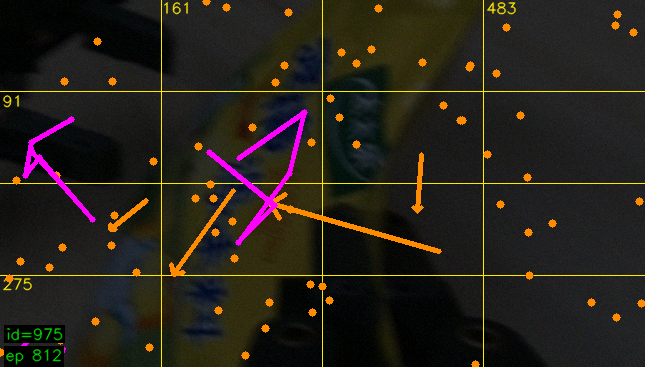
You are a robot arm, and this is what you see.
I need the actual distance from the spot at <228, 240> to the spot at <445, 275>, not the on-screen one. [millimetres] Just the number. 92
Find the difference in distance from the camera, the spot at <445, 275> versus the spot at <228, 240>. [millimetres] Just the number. 58
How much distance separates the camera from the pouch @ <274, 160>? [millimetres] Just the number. 134
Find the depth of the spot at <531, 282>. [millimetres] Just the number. 181
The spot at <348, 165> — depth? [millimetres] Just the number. 114
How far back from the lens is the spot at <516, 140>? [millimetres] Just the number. 216
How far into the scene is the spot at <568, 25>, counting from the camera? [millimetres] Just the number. 244
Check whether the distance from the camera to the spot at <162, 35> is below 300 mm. yep
